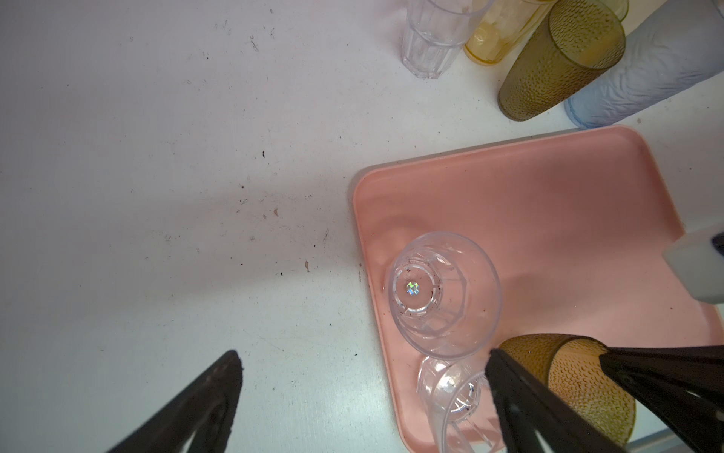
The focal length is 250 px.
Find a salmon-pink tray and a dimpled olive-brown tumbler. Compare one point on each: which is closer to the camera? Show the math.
Salmon-pink tray: at (562, 203), depth ≈ 30.0 cm
Dimpled olive-brown tumbler: at (577, 44), depth ≈ 24.9 cm
Compare the depths: 24.9 < 30.0
Closer to the camera: dimpled olive-brown tumbler
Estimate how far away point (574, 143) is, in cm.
31.8
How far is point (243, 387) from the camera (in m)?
0.236
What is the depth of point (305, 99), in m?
0.300
